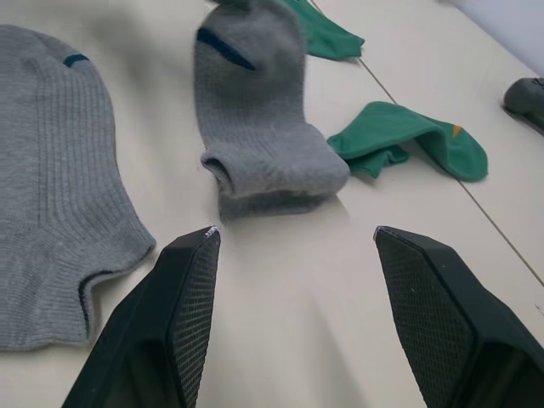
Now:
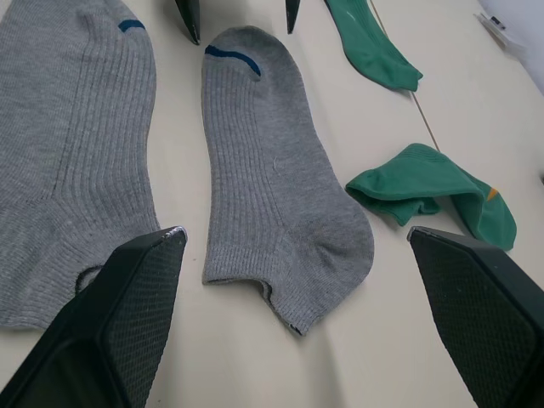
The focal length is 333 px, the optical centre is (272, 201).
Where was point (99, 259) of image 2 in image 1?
[94, 267]
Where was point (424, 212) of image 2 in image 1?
[395, 161]
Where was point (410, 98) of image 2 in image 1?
[357, 64]
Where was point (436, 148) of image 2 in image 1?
[392, 101]
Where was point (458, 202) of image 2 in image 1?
[424, 143]
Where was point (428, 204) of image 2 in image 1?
[396, 152]
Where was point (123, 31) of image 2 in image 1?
[69, 66]
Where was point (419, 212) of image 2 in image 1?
[389, 161]
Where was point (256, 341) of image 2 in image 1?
[262, 309]
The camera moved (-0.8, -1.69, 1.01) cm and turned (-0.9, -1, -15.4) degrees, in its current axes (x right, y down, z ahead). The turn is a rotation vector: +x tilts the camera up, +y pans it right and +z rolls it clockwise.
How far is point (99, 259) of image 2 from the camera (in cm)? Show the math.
Match in image 1: (94, 267)
Lens distortion: small
Corrected for the turn = (94, 267) rotated by (0.9, 1, 15.4) degrees = (91, 213)
Disparity in y = 213 - 259 = -46 px
Pixels from centre = 213 - 201 = 12 px
Depth = (focal length * move down - pixels from centre * move ahead) / disparity = (333 * (-1.69) - 12 * 1.01) / (-46) = (-562.77 - 12.12) / (-46) = -574.89 / (-46) = 12.5 cm
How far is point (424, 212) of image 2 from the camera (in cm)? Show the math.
Match in image 1: (395, 161)
Lens distortion: small
Corrected for the turn = (395, 161) rotated by (0.9, 1, 15.4) degrees = (409, 191)
Disparity in y = 191 - 212 = -21 px
Pixels from centre = 191 - 201 = -10 px
Depth = (focal length * move down - pixels from centre * move ahead) / disparity = (333 * (-1.69) - (-10) * 1.01) / (-21) = (-562.77 - (-10.1)) / (-21) = -552.67 / (-21) = 26.3 cm
